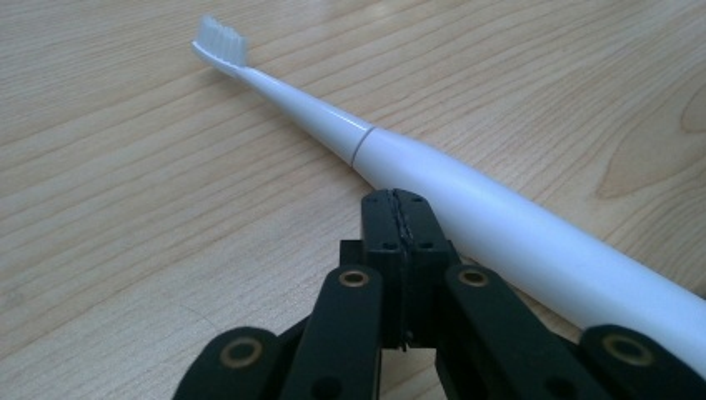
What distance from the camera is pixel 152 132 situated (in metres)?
0.136

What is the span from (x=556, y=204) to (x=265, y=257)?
10.5 cm

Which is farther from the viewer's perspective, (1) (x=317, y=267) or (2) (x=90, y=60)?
(2) (x=90, y=60)

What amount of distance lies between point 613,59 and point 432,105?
9.4cm

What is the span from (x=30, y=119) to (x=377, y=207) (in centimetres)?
14.1

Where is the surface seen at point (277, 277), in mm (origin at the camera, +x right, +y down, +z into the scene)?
(-24, 25, 115)

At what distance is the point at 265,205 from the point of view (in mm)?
125

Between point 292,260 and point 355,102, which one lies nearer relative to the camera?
point 292,260

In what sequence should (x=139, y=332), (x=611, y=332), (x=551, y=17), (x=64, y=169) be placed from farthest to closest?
(x=551, y=17), (x=64, y=169), (x=139, y=332), (x=611, y=332)

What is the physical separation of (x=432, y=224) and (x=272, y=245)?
5.9cm

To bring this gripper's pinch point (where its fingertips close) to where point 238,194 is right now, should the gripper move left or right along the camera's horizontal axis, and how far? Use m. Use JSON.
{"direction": "left", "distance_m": 0.050}

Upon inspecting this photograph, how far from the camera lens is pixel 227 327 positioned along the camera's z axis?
0.352 feet

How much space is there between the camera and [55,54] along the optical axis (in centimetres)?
15.1

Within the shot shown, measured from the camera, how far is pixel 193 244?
118mm

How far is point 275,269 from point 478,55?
0.421 ft

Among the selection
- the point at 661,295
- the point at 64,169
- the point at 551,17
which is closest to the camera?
the point at 661,295

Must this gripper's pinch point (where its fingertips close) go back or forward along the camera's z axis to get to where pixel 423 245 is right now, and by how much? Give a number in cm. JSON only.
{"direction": "back", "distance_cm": 3.6}

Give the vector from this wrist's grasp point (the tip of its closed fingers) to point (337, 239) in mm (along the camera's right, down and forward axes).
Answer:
(-16, 7, 9)

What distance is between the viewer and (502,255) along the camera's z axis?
0.322 ft

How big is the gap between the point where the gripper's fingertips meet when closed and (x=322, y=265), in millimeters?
25

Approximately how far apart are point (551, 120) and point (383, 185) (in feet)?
0.289

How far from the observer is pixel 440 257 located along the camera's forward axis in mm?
74

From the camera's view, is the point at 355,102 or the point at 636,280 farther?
the point at 355,102

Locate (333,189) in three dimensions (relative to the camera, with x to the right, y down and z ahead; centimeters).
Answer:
(-0.6, -0.4, 12.9)

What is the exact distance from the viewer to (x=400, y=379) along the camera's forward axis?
0.339 ft

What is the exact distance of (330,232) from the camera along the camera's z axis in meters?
0.122

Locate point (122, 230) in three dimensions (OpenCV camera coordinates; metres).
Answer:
(-0.076, 0.010, 0.119)
